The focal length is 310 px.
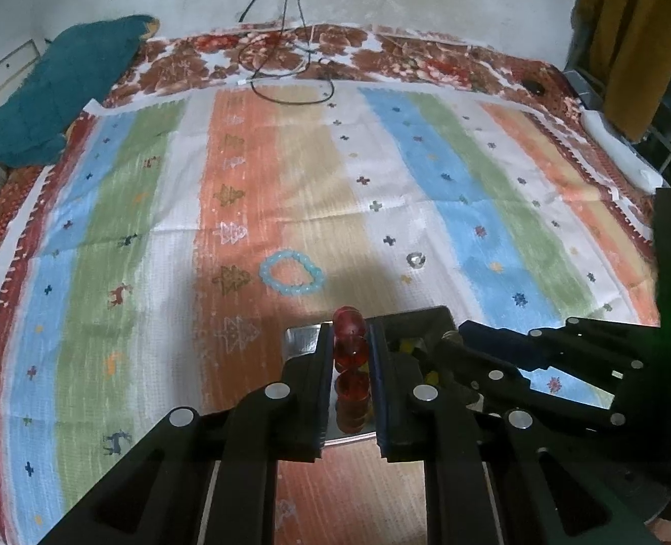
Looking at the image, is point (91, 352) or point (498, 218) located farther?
point (498, 218)

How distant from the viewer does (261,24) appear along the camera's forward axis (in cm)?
70.5

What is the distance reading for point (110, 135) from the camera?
0.453 metres

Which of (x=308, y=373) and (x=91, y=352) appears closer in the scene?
(x=308, y=373)

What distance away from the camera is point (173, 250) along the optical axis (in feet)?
1.068

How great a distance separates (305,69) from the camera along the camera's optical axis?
2.113 feet

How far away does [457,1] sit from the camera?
0.688 m

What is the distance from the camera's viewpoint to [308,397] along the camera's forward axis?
0.260 feet

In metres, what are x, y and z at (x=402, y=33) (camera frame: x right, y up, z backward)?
(0.210, 0.773, -0.772)

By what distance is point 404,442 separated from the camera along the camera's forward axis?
6.4 centimetres

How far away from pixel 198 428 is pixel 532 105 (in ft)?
3.700

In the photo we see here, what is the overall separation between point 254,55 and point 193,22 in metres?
0.308

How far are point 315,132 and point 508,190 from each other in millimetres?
350

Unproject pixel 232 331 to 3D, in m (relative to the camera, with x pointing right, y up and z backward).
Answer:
(-0.098, -0.056, -0.280)

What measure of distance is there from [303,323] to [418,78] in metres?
0.756

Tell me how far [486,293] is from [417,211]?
0.466ft

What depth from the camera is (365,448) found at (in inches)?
9.34

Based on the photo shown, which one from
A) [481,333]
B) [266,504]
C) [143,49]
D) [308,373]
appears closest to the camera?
[266,504]

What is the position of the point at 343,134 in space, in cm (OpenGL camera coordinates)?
(1.2, 23.7, -49.6)

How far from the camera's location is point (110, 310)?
27.5cm

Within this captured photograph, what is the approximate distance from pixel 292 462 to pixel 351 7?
43.22 inches

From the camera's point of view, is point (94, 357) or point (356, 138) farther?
point (356, 138)

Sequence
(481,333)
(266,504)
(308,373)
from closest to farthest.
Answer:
(266,504)
(308,373)
(481,333)
